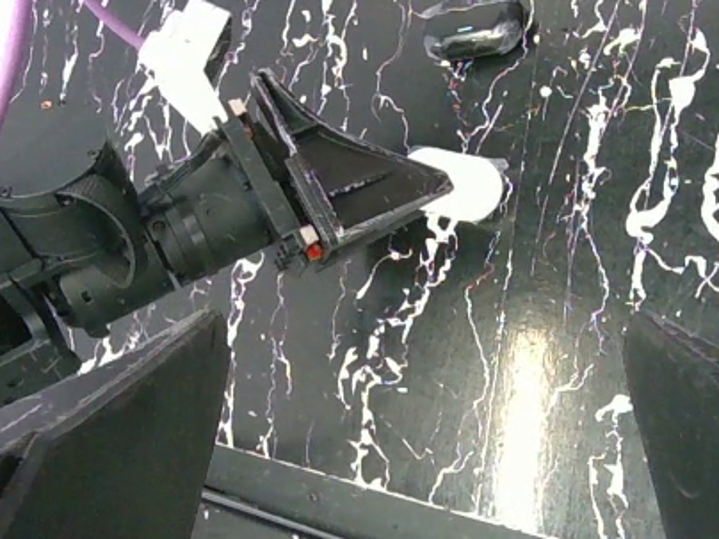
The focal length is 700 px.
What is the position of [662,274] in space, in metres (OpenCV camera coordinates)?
(0.163, 0.003, 0.361)

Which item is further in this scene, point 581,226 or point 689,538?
point 581,226

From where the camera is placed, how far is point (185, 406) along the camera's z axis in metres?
0.130

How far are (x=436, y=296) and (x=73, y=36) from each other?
48.0 cm

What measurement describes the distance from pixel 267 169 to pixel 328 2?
0.218 m

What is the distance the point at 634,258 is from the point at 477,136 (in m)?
0.127

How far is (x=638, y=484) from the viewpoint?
356 mm

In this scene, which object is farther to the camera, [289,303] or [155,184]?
[289,303]

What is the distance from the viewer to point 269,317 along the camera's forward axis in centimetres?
50.9

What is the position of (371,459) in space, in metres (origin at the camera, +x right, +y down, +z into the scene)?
(0.008, 0.120, 0.448)

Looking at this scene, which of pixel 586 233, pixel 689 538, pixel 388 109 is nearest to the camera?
pixel 689 538

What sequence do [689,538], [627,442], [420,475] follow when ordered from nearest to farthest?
[689,538], [627,442], [420,475]

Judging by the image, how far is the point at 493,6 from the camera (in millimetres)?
412

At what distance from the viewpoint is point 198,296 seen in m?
0.551

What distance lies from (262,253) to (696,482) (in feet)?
1.424

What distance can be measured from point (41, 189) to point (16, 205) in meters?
0.013

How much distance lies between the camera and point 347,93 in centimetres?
49.7

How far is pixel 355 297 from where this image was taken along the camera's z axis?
47.0 cm

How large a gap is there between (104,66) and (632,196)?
502mm

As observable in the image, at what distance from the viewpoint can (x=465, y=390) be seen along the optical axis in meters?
0.418

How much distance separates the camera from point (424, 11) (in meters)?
0.470

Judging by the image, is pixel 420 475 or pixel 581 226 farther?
pixel 420 475

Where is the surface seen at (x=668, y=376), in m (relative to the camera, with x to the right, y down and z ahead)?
(0.054, 0.019, 0.118)
